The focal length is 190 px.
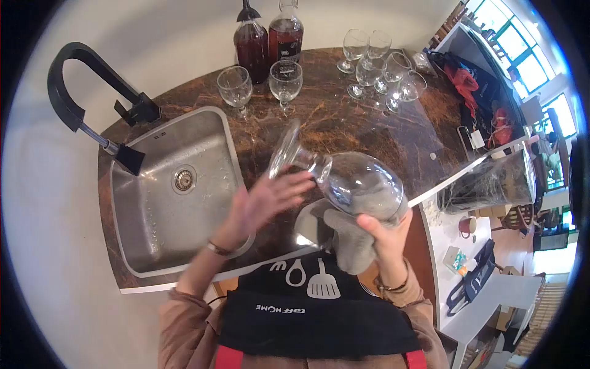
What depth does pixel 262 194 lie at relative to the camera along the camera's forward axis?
276mm

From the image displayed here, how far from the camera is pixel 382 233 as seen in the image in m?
0.203

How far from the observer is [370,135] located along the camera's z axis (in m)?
0.510

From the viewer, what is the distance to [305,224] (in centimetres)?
42.6

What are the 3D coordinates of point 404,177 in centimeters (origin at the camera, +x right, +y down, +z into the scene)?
(32.7, -1.6, 49.5)

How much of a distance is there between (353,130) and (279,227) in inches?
13.05

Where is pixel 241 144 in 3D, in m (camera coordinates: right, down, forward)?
(-0.136, -0.098, 0.475)

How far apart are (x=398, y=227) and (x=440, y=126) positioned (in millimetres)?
615

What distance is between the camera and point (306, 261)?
321 millimetres

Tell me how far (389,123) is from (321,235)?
0.402 meters

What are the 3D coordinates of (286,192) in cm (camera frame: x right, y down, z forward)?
(-1.1, 1.5, 29.8)

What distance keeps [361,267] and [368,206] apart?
0.116 metres

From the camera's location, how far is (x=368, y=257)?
24.0cm

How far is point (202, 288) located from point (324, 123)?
48.8 centimetres

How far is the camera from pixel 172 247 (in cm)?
53.9

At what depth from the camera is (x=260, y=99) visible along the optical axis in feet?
1.661

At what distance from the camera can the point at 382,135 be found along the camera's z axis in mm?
514
